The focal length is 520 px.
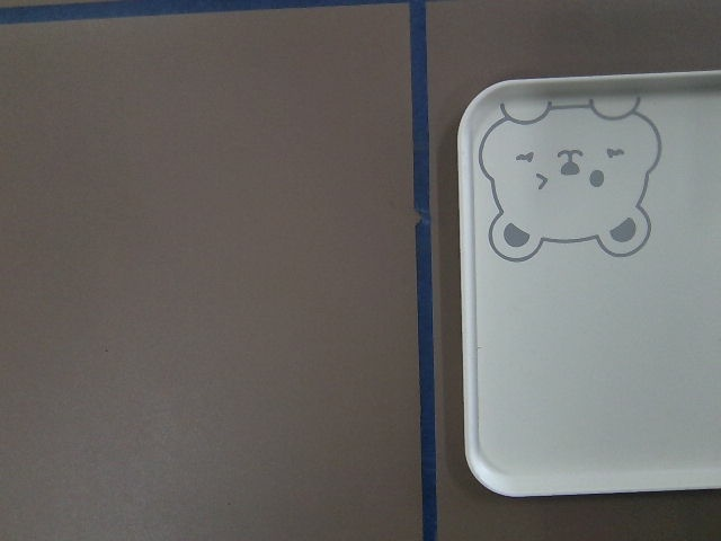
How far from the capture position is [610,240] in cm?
33.4

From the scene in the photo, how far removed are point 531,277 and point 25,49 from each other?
13.92 inches

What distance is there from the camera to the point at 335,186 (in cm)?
33.6

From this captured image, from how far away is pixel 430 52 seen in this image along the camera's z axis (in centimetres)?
32.4

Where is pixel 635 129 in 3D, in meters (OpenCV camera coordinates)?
(0.171, -0.090, 0.325)

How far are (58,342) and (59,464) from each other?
0.09 m

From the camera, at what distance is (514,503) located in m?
0.36

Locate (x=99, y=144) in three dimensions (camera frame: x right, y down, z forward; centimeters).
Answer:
(-16.8, -8.3, 33.6)

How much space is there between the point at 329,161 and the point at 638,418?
0.26 metres

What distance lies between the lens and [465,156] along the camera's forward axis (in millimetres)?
327

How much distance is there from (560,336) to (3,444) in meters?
0.39

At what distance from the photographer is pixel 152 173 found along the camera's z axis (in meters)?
0.34

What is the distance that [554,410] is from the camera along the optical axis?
347 mm

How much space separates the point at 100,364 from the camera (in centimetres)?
35.4

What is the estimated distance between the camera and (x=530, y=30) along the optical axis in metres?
0.32

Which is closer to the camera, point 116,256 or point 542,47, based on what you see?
point 542,47

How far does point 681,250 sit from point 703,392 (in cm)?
9.6

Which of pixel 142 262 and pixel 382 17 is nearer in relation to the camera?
pixel 382 17

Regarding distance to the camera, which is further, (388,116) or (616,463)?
(616,463)

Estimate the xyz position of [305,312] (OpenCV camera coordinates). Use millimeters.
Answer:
(-36, 26, 346)

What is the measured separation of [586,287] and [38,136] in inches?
14.40
